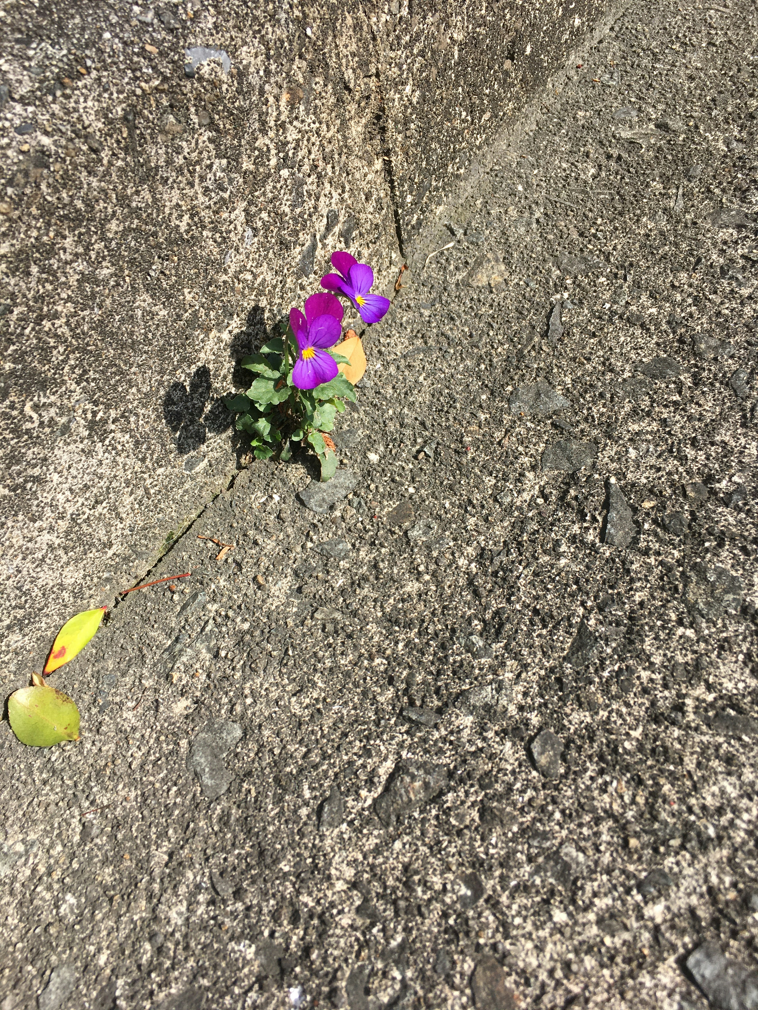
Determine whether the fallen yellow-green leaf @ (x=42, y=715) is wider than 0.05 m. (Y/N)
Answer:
N
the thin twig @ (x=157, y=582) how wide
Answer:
approximately 0.002 m
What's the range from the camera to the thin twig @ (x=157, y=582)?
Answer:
approximately 0.382 m
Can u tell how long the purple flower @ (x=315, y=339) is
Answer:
approximately 0.035 m
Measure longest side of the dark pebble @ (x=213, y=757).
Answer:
approximately 0.027 m
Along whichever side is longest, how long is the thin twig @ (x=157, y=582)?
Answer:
approximately 0.028 m
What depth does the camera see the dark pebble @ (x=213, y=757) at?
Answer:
approximately 0.337 m
